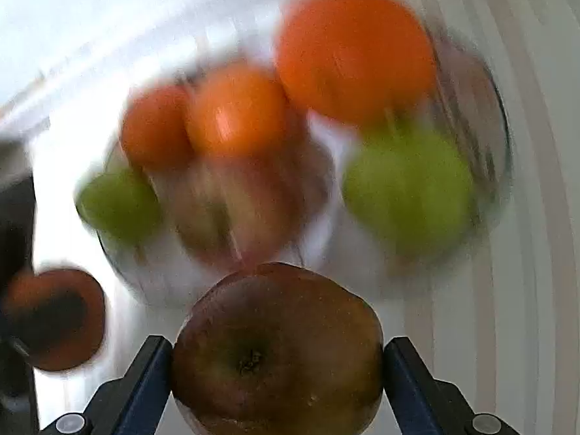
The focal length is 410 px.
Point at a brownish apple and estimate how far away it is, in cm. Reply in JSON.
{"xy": [277, 354], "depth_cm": 9.9}
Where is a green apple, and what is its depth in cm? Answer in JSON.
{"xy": [408, 183], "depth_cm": 15.8}
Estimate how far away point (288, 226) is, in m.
0.179
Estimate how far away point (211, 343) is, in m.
0.105
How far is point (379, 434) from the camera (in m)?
0.200
